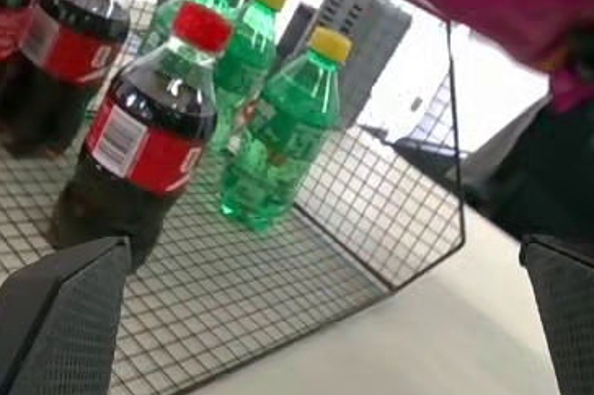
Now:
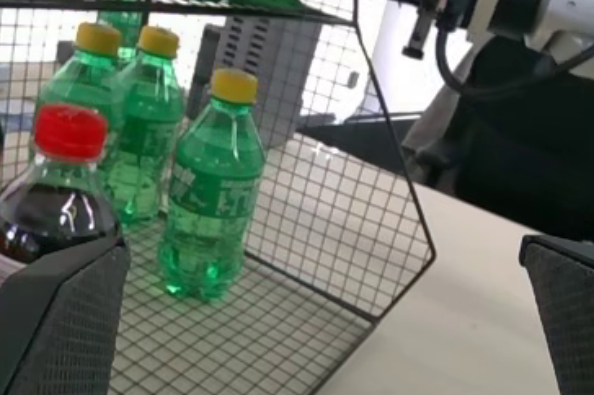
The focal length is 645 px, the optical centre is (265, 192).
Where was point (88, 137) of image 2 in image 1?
[216, 33]
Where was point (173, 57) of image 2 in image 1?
[278, 11]
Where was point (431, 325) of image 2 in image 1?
[441, 310]
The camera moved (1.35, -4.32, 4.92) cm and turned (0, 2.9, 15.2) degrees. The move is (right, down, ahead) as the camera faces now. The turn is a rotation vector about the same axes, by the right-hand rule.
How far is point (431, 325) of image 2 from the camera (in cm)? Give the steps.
Match in image 1: (441, 310)
Lens distortion: small
With the camera's turn undone = (441, 310) rotated by (0, -2.9, -15.2) degrees = (431, 263)
Parallax in y = 263 - 325 = -62 px
Pixels from centre = 263 - 192 = 71 px
Depth = (focal length · move down - pixels from centre · move ahead) / parallax = (645 · (-4.32) - 71 · 4.92) / (-62) = (-2786.4 - 349.32) / (-62) = -3135.72 / (-62) = 50.6 cm
